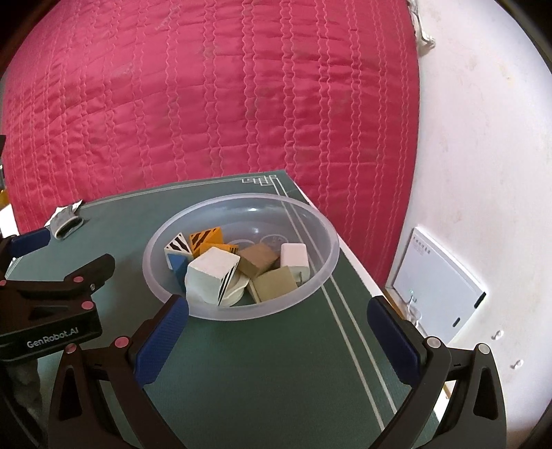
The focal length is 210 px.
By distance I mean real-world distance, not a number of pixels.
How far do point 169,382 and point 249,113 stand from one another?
0.54m

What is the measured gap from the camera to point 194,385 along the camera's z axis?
123mm

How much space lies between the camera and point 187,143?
0.47 metres

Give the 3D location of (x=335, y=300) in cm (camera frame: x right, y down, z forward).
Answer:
(5.8, 6.6, 19.7)

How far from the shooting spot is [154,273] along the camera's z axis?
0.606ft

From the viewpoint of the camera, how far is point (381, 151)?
1.872 feet

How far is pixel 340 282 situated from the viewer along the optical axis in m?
0.22

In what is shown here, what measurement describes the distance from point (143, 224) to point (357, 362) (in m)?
0.38

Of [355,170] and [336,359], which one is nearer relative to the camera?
[336,359]

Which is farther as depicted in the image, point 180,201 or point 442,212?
point 442,212

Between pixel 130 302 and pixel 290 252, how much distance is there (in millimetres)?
190

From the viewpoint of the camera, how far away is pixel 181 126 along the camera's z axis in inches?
17.59

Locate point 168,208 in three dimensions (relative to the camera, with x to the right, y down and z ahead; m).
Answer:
(-0.213, -0.049, 0.379)

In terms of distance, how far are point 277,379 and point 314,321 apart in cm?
6.4

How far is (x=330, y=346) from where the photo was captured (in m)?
0.15

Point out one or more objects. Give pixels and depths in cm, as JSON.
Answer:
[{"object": "blocks", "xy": [212, 273], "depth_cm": 15.2}, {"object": "bowl", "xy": [242, 313], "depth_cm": 14.6}]

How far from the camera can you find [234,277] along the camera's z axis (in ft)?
0.63

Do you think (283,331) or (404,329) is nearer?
(404,329)
